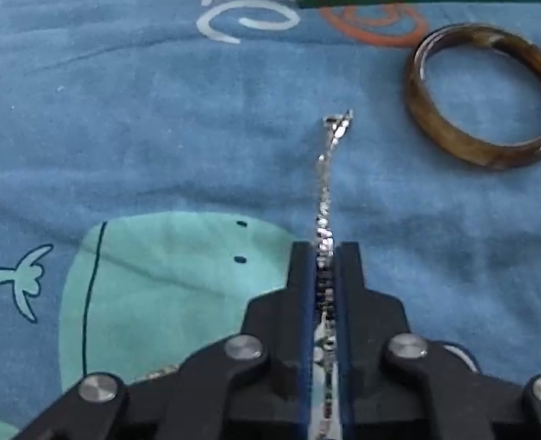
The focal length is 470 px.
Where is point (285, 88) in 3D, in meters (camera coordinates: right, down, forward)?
(0.006, -0.054, 0.187)

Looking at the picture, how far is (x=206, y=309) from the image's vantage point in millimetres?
153

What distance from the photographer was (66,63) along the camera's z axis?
0.661 ft

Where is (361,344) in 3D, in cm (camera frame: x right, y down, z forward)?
(1.6, 2.3, 8.3)

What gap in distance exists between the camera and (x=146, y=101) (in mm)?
188

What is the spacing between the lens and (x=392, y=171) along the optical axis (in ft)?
0.558

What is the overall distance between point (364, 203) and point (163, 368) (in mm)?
90

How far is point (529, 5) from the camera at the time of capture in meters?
0.206

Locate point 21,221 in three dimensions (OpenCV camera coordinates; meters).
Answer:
(-0.099, 0.005, 0.168)

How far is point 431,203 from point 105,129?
13.1 cm

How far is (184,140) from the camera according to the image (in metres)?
0.179

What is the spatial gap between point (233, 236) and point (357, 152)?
5.6 centimetres

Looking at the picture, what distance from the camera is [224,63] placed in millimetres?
194

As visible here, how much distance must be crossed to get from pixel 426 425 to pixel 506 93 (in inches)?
6.47

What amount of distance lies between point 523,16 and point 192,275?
8.03 inches

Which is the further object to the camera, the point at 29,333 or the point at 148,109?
the point at 148,109

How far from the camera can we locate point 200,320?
0.151m

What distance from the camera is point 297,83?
0.187 m

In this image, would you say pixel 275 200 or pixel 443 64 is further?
pixel 443 64
